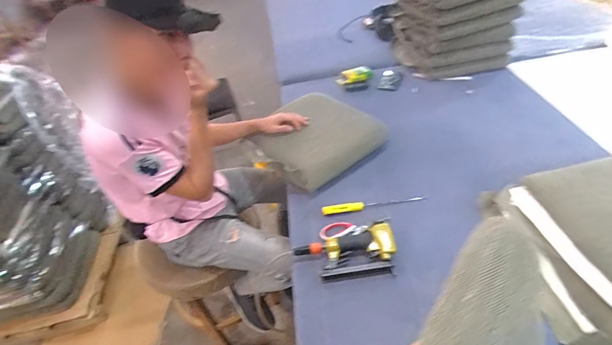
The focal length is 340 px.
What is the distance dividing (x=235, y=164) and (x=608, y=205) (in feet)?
3.751

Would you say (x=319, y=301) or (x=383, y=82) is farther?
(x=383, y=82)

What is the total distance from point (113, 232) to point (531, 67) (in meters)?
2.607

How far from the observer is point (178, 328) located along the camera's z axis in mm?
1654

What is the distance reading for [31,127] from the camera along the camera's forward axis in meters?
1.671

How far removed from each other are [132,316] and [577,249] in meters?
1.859

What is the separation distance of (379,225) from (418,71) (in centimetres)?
101.5

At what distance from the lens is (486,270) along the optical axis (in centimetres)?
26.9

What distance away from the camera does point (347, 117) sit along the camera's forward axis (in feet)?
4.174

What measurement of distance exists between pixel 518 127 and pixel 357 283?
866mm

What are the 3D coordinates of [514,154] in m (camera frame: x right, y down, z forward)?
(0.705, -0.060, 1.138)

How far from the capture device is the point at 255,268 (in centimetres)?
106.1

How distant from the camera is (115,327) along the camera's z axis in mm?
1698

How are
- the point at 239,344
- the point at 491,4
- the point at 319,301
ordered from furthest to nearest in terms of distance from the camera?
the point at 239,344
the point at 491,4
the point at 319,301

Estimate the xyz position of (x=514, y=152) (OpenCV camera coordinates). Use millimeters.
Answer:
(709, -69, 1146)

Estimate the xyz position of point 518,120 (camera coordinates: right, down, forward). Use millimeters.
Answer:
(779, -190, 1237)

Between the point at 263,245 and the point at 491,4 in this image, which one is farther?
the point at 491,4

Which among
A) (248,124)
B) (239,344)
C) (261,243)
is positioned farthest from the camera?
(239,344)

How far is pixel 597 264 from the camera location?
69.9 cm

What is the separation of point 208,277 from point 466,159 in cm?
96.7

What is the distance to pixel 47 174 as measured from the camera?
5.704ft

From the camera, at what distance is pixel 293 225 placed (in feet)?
3.482

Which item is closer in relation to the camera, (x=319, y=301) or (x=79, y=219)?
(x=319, y=301)
